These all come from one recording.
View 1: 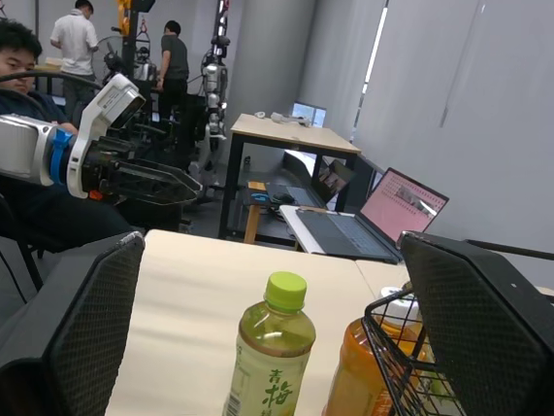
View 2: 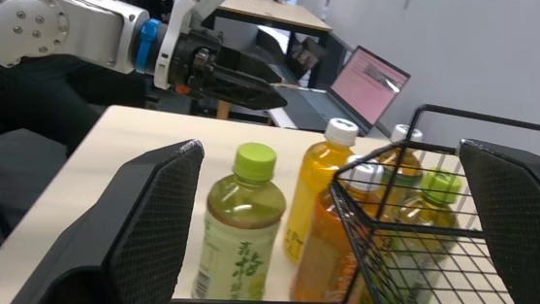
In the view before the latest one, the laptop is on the right.
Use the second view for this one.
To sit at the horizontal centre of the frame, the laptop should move left.
